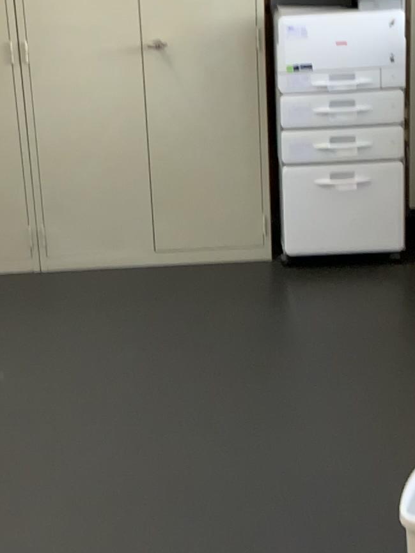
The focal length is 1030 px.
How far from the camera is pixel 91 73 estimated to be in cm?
409

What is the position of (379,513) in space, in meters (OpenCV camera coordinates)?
(0.43, 0.59, 2.68)

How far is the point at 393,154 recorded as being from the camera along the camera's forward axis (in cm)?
411

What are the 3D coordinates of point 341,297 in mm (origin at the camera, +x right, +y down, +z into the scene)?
(512, 80, 4011)

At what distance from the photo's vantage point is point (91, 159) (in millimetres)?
4225

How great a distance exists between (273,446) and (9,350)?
1.14 meters

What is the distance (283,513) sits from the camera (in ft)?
8.80

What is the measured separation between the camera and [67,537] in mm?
2612

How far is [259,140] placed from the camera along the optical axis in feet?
13.8

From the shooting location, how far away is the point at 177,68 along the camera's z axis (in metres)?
4.09

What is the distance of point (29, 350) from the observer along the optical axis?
3.66 metres

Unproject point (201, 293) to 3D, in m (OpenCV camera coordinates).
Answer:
(-0.02, 0.07, 4.11)

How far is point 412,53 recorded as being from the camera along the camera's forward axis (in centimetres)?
412

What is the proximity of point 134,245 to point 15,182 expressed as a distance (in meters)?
0.57
